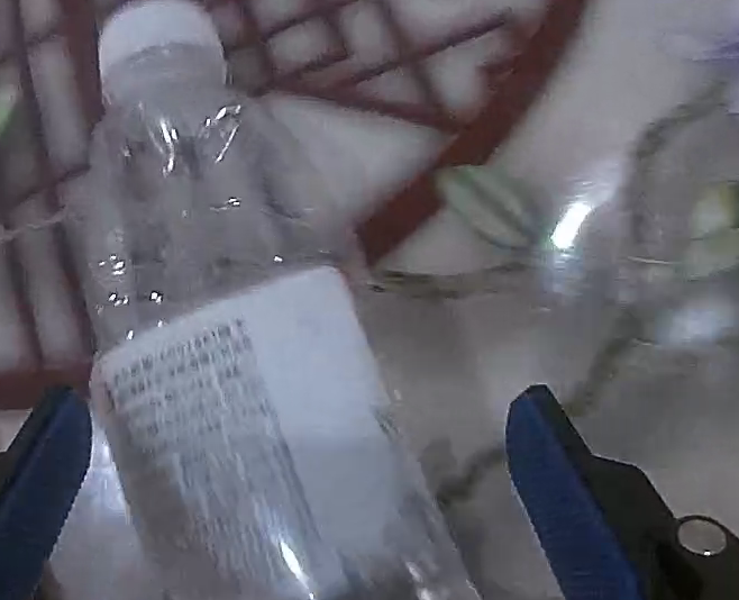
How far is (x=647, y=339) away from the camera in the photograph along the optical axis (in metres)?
0.162

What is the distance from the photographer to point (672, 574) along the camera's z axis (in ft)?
0.249

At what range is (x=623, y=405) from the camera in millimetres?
160

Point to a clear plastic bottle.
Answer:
[229, 353]

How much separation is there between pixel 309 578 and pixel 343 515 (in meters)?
0.012

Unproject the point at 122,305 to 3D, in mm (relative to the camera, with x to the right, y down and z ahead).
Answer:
(-45, 1, 120)

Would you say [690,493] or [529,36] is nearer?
[690,493]

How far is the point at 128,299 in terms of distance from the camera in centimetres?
12.0

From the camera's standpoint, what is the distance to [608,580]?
80mm

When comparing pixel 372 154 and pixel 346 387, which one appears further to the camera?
pixel 372 154

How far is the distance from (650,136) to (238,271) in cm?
11.7

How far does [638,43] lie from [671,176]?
0.132 ft

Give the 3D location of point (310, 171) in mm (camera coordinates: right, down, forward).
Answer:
(-15, -33, 175)

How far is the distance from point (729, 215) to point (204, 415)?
0.461 ft

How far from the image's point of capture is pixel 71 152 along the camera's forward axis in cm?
18.1

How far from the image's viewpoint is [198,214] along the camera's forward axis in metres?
0.126

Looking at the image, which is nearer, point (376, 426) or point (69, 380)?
point (376, 426)

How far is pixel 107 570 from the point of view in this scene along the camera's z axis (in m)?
0.160
